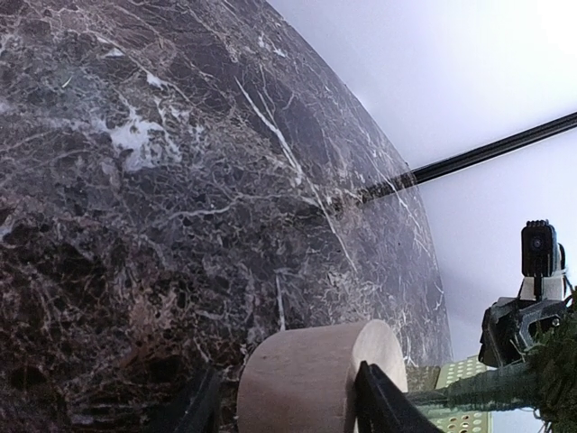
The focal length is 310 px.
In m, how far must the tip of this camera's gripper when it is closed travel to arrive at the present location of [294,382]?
0.004

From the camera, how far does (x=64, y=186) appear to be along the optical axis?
8.1 centimetres

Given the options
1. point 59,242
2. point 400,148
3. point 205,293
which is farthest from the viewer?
point 400,148

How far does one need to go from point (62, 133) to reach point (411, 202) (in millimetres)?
572

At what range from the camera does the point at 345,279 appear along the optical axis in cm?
22.1

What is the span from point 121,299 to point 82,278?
0.01 metres

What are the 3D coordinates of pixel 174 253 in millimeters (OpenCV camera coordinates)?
(-40, 13, 111)

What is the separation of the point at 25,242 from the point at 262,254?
108 millimetres

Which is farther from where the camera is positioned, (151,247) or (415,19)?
(415,19)

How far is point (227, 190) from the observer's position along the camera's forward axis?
146mm

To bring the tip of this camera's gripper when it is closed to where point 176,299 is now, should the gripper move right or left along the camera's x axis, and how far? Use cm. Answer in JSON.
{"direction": "left", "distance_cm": 4.0}

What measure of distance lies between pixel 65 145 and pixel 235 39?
0.521 feet

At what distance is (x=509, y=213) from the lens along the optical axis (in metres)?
0.64

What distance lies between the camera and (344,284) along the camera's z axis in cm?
21.8

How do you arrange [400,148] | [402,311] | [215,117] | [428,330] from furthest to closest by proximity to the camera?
[400,148] → [428,330] → [402,311] → [215,117]

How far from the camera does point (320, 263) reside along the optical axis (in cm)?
19.7

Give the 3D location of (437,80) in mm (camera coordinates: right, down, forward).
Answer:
(275, -240, 457)

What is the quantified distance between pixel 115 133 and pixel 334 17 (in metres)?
0.35

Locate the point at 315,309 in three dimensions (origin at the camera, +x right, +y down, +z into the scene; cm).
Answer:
(2.1, 5.4, 17.7)

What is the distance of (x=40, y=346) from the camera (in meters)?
0.06

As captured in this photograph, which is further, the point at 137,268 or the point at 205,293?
the point at 205,293

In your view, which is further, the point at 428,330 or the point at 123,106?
the point at 428,330

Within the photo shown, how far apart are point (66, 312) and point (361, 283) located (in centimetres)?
21.8

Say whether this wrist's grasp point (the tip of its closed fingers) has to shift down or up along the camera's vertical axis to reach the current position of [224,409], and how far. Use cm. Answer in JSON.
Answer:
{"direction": "down", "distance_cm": 2.1}

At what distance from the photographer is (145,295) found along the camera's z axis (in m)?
0.10

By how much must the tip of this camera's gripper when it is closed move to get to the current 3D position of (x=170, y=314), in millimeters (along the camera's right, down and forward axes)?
(-41, -20, 9)

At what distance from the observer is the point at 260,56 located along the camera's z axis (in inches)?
8.61
